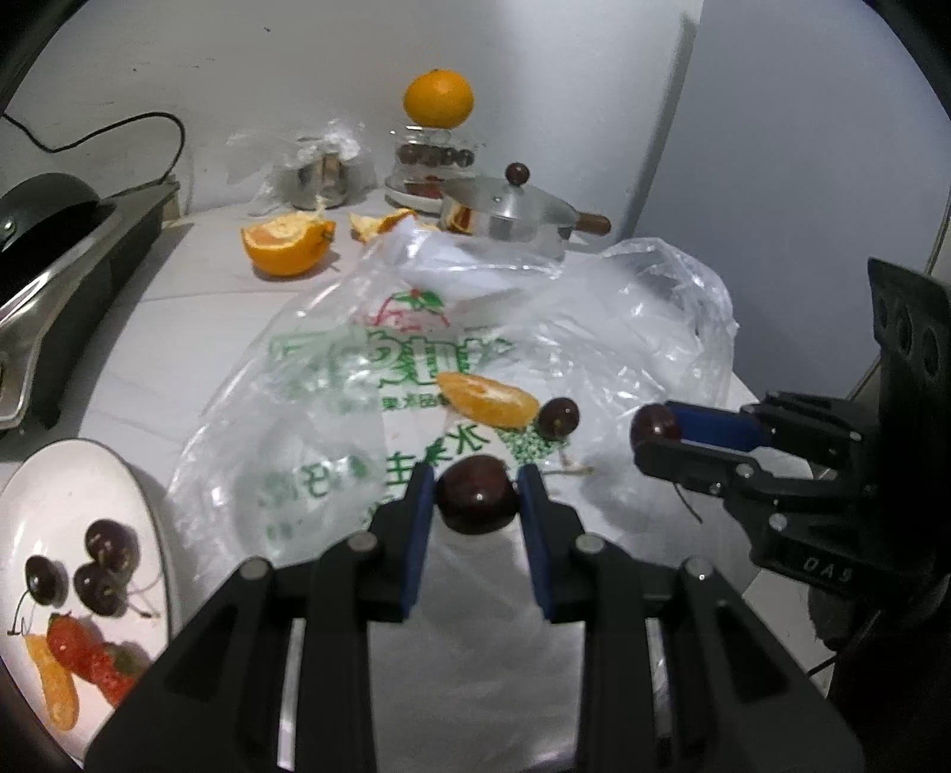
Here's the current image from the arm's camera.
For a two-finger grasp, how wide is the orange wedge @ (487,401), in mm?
Roughly 26 millimeters.
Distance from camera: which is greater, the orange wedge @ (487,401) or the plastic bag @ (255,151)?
The plastic bag is the more distant one.
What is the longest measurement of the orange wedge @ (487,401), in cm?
My estimate is 5.9 centimeters.
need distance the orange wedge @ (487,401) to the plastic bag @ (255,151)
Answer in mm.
Approximately 547 millimeters.
